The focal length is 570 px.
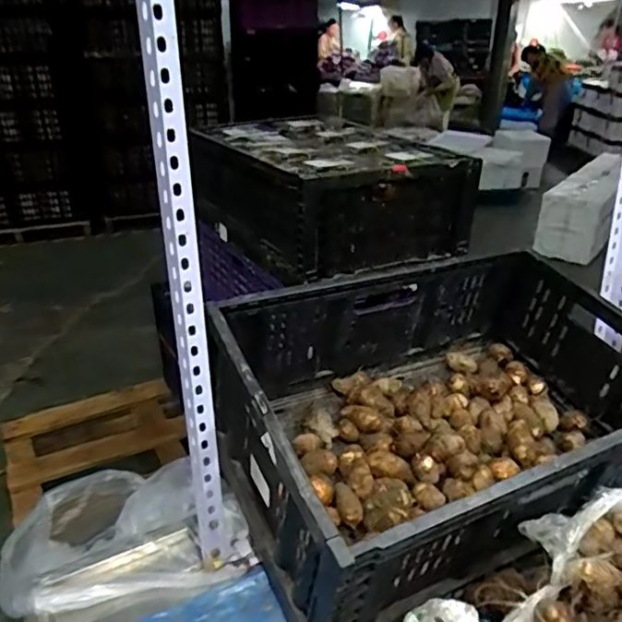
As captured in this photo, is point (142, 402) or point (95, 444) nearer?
point (95, 444)

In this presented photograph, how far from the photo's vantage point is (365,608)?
0.602 m

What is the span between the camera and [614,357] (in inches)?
34.54

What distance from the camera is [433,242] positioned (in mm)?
1137

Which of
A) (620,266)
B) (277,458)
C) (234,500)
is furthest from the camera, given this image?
(620,266)

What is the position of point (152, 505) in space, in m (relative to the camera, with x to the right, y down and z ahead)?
(-0.278, 0.341, 1.003)

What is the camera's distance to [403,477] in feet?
2.669

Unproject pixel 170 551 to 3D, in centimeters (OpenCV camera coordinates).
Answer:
(-19.0, 32.5, 77.2)

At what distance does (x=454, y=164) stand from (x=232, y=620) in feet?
2.674

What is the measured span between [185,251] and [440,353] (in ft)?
2.035

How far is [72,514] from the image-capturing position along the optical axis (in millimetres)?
1040

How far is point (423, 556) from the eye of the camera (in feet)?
2.013

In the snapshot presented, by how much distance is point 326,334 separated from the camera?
882mm

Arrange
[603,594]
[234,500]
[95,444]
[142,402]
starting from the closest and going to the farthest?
1. [603,594]
2. [234,500]
3. [95,444]
4. [142,402]

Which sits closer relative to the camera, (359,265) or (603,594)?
(603,594)

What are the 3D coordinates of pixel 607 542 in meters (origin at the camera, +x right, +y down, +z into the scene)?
(0.294, 0.229, 0.567)

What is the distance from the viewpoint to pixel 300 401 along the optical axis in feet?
3.142

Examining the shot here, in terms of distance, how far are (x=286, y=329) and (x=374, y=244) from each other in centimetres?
32.0

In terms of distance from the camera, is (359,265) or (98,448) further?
(98,448)

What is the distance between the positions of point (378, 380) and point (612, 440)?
0.397 m

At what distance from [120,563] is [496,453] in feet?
1.808

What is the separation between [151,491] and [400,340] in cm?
52.6

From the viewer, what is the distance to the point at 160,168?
0.506 m
